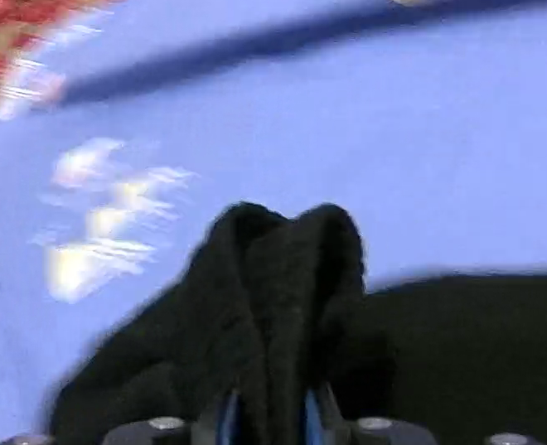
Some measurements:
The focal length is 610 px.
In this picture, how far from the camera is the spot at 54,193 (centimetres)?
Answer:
Close to 56.0 cm.
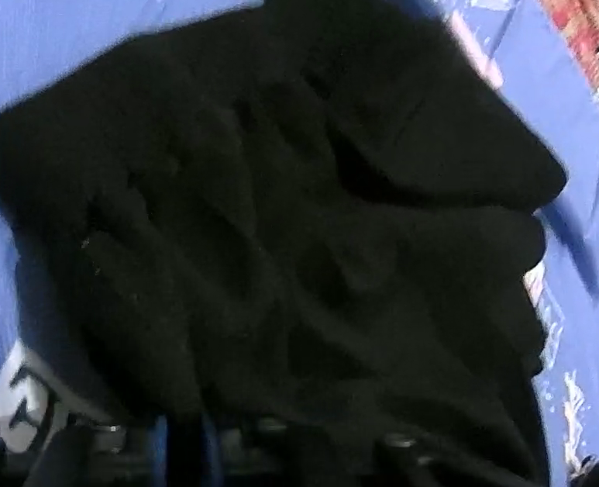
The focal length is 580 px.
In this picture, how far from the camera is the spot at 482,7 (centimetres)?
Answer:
Close to 48.7 cm.
